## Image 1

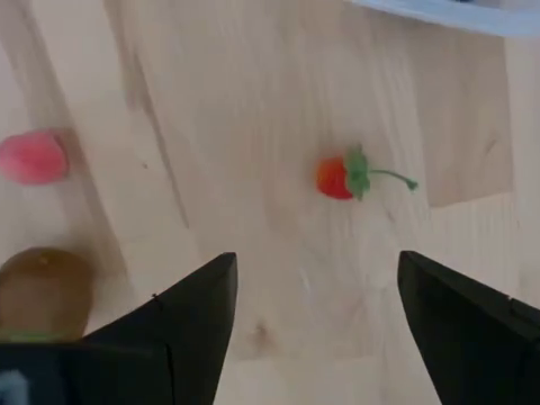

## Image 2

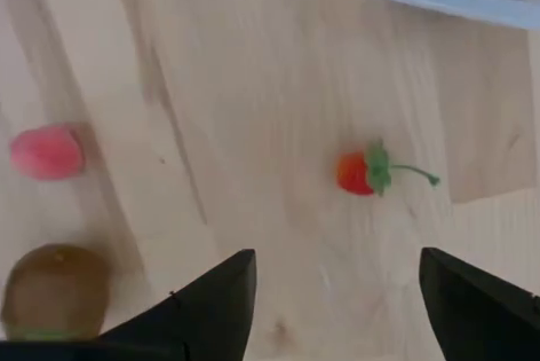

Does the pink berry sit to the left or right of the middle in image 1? Left
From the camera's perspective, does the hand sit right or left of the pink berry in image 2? Right
